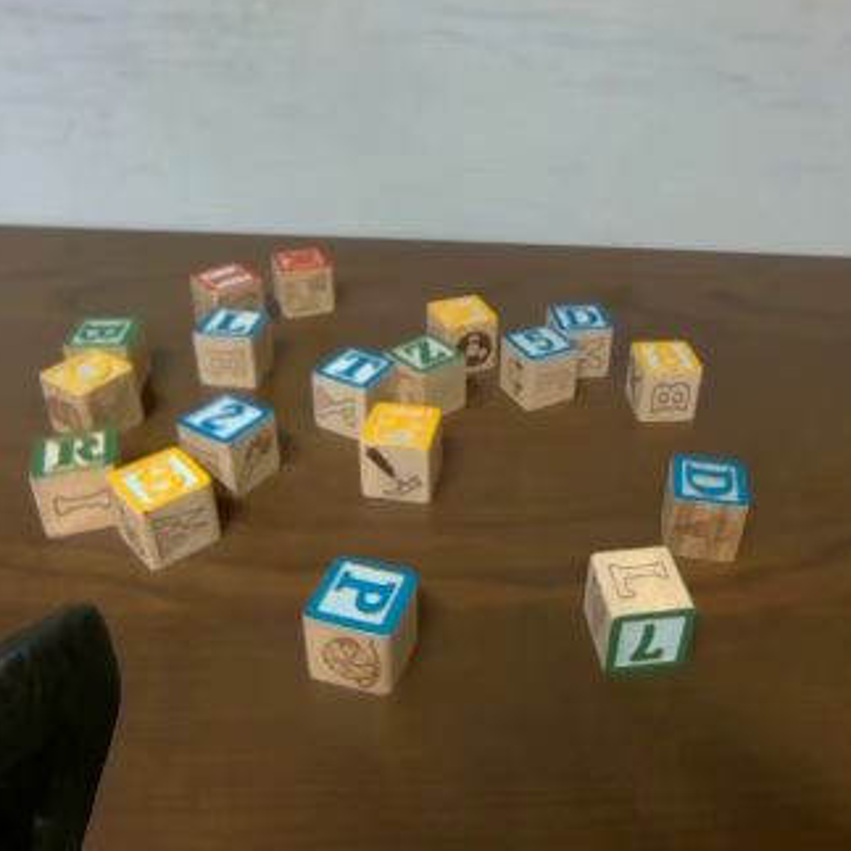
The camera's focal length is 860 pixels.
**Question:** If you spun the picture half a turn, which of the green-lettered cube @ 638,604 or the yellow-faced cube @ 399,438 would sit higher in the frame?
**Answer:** The green-lettered cube.

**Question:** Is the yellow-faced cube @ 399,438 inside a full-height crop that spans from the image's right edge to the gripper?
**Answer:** No.

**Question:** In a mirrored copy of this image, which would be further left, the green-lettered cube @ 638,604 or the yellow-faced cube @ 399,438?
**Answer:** The green-lettered cube.

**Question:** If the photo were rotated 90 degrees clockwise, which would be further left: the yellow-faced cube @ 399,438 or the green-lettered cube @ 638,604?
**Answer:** The green-lettered cube.

